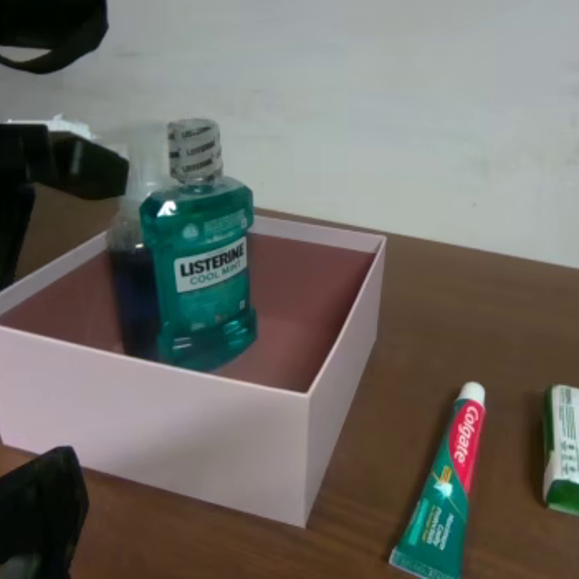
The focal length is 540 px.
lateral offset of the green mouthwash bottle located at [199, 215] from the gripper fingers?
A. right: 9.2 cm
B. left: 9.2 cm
B
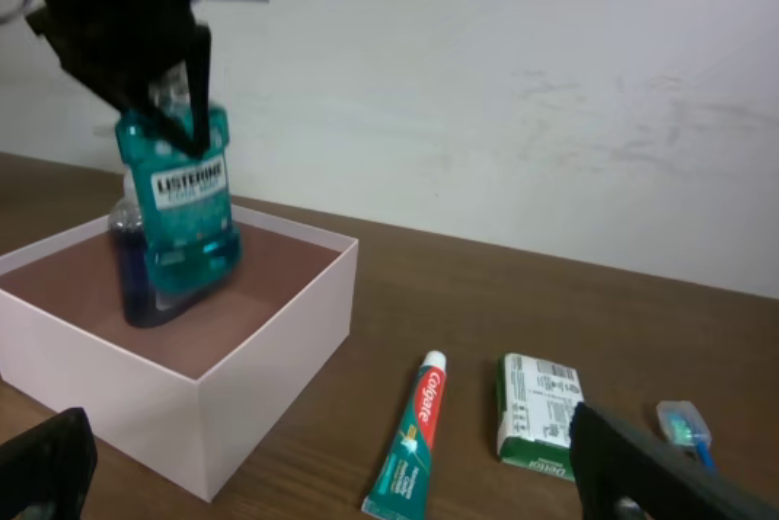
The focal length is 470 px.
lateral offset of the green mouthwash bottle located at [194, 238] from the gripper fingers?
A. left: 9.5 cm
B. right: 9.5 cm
A
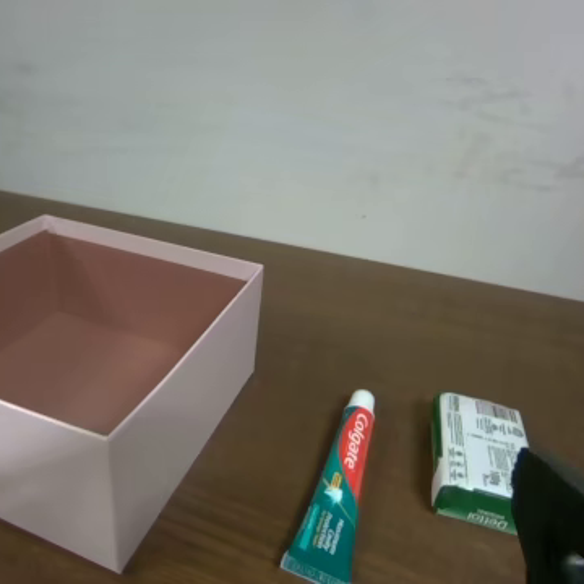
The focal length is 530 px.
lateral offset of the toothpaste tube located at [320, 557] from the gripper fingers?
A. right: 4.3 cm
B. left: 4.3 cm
A
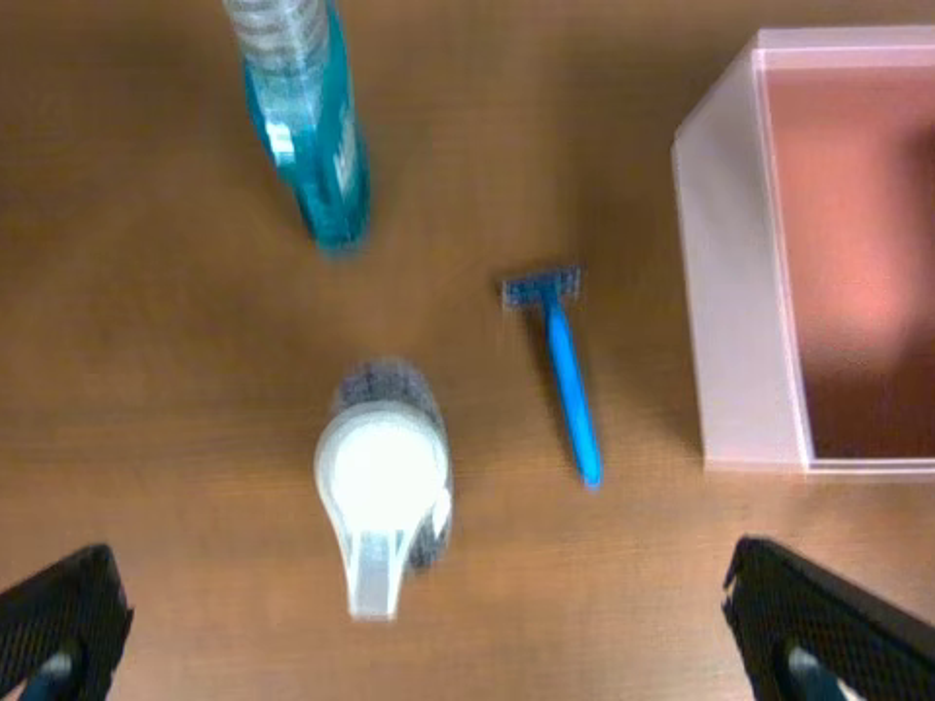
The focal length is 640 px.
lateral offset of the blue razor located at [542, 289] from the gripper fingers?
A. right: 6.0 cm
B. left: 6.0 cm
A
